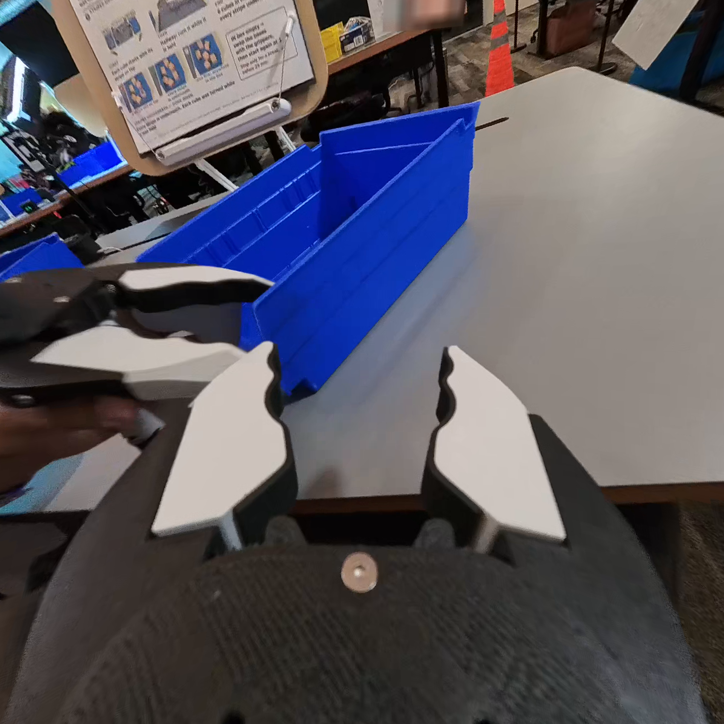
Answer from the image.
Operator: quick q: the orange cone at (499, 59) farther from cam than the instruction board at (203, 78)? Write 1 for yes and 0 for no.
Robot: 1
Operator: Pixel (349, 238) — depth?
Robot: Approximately 20.8cm
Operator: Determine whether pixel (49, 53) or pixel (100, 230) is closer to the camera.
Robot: Pixel (49, 53)
